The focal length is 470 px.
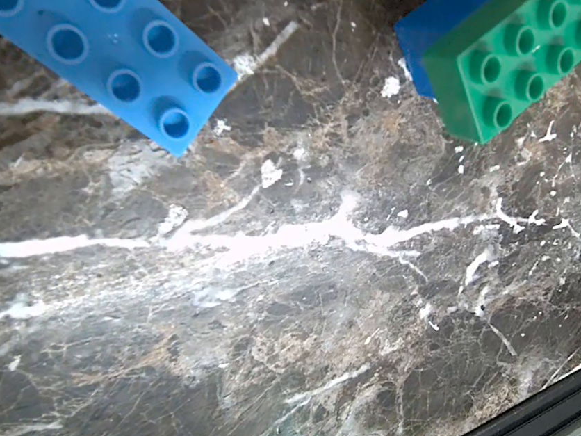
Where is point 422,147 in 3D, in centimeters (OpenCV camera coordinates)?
(6.4, -3.2, 21.4)

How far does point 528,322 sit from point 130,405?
24.0cm

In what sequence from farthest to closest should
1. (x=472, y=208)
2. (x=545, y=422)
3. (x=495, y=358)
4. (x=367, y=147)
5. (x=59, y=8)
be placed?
(x=545, y=422), (x=495, y=358), (x=472, y=208), (x=367, y=147), (x=59, y=8)

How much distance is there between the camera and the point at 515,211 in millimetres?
253

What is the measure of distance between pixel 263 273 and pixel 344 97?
0.077 meters

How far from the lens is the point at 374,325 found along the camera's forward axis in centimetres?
23.8

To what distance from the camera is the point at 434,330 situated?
25.7cm

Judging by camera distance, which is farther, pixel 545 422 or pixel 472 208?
pixel 545 422

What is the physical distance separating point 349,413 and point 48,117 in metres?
0.189

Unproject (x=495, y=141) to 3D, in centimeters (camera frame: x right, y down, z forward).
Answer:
(10.9, -3.8, 23.0)

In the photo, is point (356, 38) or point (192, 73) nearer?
point (192, 73)

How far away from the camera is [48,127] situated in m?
0.158

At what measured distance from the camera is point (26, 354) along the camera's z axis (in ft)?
0.584

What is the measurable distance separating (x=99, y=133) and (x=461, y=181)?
0.534 ft

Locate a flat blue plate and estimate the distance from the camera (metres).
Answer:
(93,21), 0.136 metres

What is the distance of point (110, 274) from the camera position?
18.0 centimetres

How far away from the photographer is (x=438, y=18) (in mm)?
168

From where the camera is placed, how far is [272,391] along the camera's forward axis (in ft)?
0.738
